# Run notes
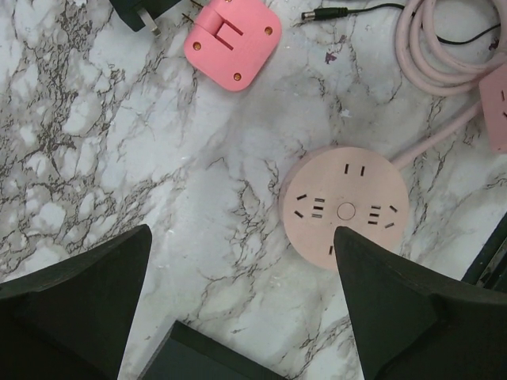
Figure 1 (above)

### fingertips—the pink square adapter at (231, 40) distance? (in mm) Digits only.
152

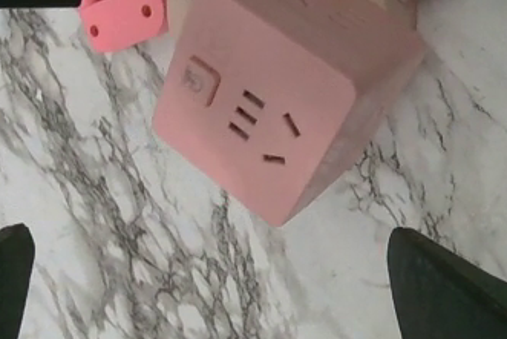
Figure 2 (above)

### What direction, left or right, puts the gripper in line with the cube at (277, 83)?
right

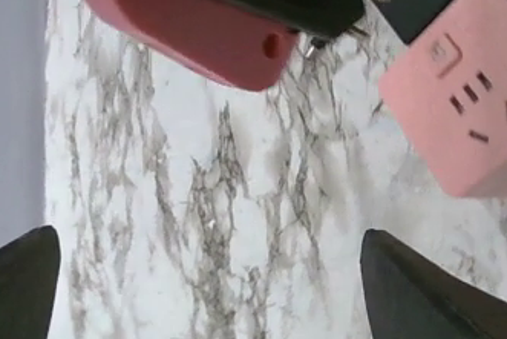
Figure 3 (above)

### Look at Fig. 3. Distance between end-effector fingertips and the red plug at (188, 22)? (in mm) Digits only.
55

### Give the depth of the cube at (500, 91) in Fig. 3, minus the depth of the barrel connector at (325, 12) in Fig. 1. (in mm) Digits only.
-35

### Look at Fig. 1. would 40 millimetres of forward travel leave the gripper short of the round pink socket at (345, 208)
yes

